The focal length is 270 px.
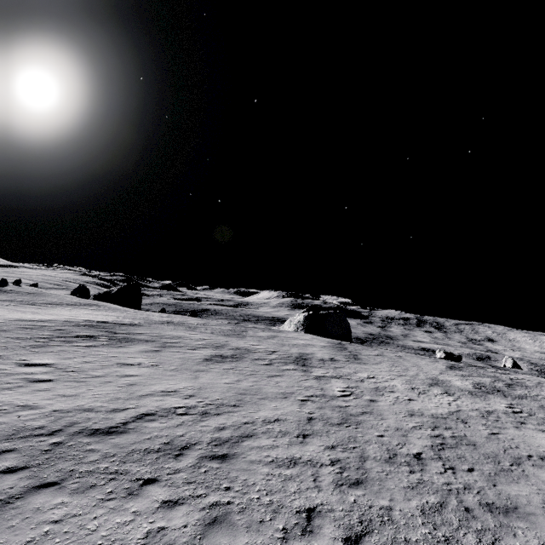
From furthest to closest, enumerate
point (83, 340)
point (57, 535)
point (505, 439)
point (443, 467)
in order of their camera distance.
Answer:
point (83, 340) → point (505, 439) → point (443, 467) → point (57, 535)

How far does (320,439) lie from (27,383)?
13116 mm

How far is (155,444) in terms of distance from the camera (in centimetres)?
870

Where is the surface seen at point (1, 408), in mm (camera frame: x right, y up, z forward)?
(-9720, -4868, 9766)

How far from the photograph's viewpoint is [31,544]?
492cm

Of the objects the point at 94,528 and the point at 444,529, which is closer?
the point at 94,528

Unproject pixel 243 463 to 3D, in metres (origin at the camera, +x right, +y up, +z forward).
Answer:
(-0.89, -5.79, 8.26)

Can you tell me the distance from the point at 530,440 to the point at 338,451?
10.6 meters

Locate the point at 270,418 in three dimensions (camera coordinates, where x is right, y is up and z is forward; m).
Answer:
(-0.09, -6.34, 11.84)

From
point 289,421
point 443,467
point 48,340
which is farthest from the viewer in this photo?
point 48,340

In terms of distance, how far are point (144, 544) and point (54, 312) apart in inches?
1548

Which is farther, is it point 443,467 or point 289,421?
point 289,421

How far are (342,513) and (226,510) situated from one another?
113 inches

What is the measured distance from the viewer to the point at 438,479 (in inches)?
346

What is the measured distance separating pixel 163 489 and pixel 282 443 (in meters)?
4.39

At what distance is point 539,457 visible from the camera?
1132cm

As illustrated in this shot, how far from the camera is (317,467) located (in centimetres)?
853

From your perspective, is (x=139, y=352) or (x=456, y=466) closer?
(x=456, y=466)

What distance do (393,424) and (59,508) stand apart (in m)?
12.8

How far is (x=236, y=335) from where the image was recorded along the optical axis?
36.5 metres

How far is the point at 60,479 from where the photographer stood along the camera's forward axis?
260 inches

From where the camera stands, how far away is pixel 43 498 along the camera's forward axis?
19.6ft

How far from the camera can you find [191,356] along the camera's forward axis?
72.0 ft
